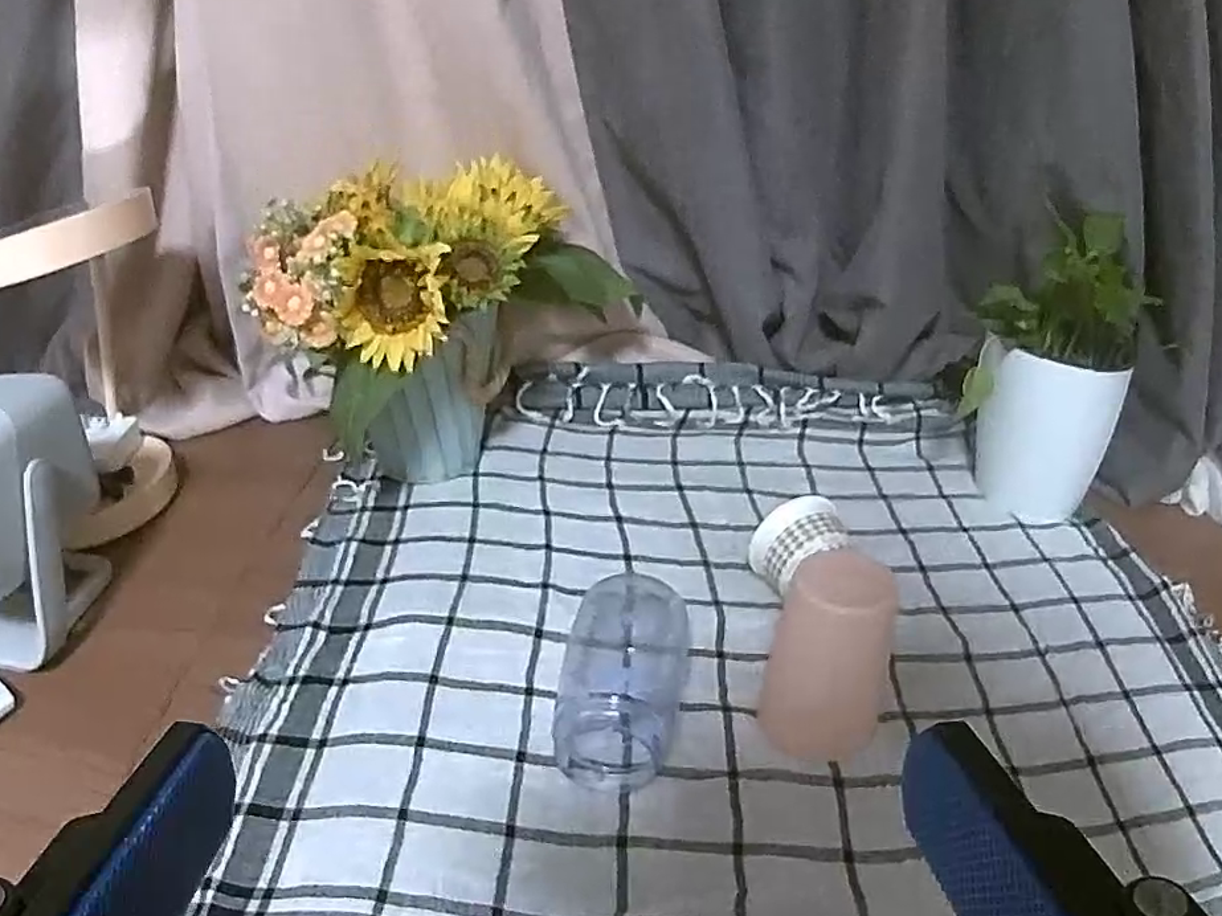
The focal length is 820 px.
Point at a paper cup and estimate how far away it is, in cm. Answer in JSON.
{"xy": [801, 527], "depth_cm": 53.8}
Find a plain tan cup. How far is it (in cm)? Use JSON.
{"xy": [830, 659], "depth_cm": 40.8}
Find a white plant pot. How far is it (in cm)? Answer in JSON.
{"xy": [1043, 432], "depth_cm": 60.4}
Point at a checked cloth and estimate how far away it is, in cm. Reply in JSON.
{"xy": [419, 910], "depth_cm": 36.1}
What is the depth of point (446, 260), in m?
0.568
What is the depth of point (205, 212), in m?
0.757
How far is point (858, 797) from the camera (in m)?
0.413
